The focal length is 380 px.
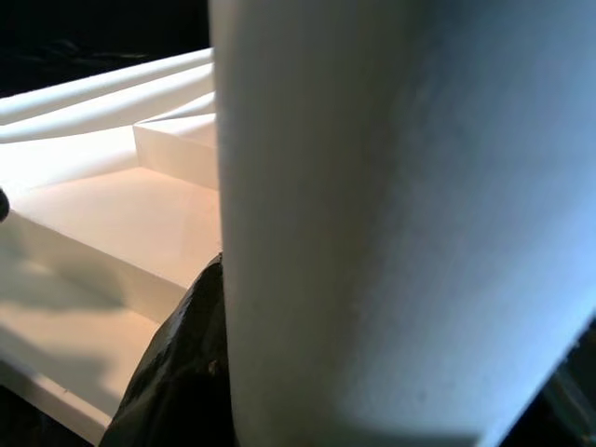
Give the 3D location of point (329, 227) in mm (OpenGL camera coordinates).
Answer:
(4, -1, -50)

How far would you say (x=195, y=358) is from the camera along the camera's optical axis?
5.9 centimetres

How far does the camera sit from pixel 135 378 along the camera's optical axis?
0.204 feet

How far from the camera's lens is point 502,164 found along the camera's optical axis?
45 millimetres

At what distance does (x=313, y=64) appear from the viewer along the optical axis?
0.141 ft

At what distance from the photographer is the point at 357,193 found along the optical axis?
4.7 centimetres

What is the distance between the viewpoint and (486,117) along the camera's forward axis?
0.04 meters

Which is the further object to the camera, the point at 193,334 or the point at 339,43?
the point at 193,334

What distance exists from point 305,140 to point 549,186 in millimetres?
30

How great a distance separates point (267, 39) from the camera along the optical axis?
0.04 meters

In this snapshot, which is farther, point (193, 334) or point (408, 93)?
point (193, 334)

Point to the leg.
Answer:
[391, 213]

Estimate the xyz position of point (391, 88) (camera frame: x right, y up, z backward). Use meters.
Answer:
(0.010, 0.015, -0.042)

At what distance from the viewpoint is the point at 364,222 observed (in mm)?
49

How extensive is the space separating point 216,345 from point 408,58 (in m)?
0.05
